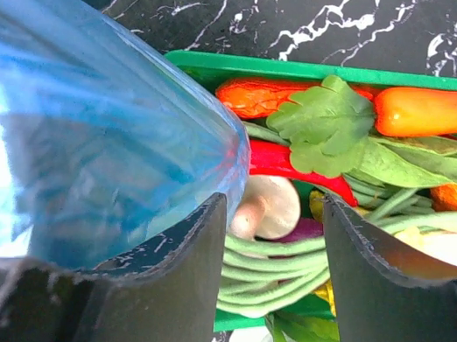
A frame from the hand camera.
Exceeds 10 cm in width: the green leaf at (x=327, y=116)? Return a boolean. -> false
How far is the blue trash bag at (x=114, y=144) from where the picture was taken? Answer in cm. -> 9.1 cm
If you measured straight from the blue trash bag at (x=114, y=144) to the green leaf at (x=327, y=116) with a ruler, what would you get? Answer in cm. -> 23.1 cm
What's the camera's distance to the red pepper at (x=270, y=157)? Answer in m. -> 0.294 m
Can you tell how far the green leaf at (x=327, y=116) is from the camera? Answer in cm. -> 30.3 cm
